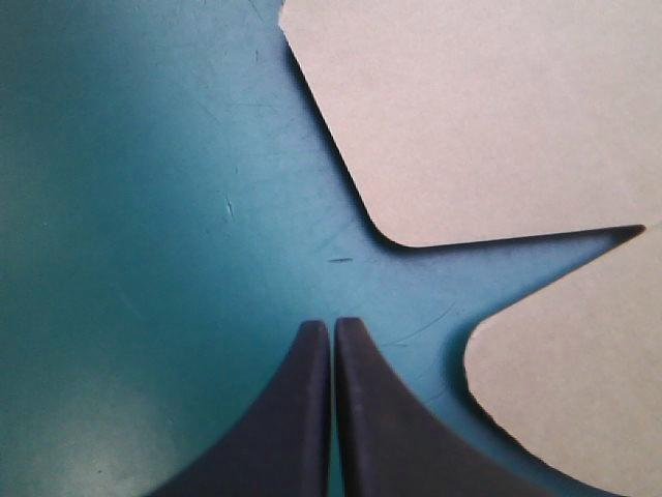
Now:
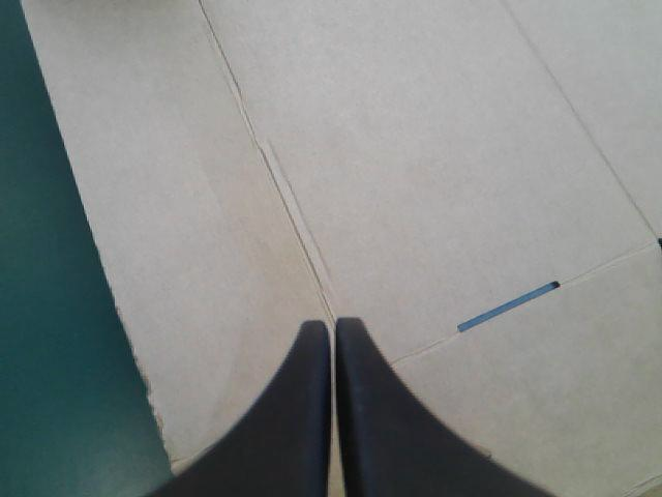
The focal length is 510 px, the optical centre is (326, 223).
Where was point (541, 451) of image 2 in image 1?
[565, 380]
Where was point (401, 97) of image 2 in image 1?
out of view
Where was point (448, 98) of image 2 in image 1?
out of view
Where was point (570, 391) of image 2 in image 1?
[602, 307]
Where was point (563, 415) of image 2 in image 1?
[592, 336]
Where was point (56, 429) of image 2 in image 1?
out of view
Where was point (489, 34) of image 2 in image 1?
out of view
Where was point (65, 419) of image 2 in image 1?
out of view
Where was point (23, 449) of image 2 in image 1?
out of view
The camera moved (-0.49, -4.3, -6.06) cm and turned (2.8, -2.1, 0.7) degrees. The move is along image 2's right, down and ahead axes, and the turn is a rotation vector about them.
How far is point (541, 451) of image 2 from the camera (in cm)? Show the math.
Same point in image 1: (565, 380)
Lens distortion: small
With the camera's turn undone = (565, 380) rotated by (-2.8, 2.1, -0.7) degrees = (595, 408)
Shift in x = 595 - 541 = 54 px
Pixels from centre = 595 - 326 = 269 px
Depth = (focal length * move right - pixels from centre * move ahead) / shift = (510 * (-0.49) - 269 * (-6.06)) / 54 = (-249.9 - (-1630.14)) / 54 = 1380.24 / 54 = 25.6 cm
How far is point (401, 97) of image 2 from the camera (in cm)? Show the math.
Same point in image 1: out of view, so can't triangulate
Depth: about 30.7 cm
